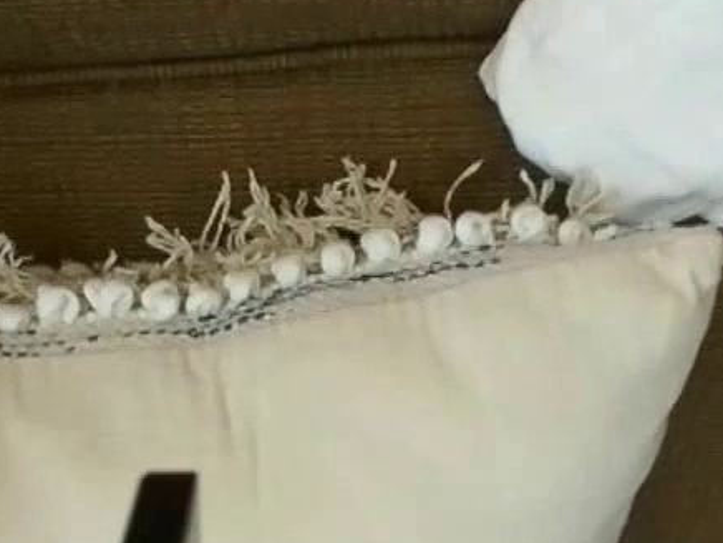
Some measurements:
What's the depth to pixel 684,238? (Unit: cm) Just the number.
37.3
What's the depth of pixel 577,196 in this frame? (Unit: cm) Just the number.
36.6
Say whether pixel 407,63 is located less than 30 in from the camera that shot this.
Yes.
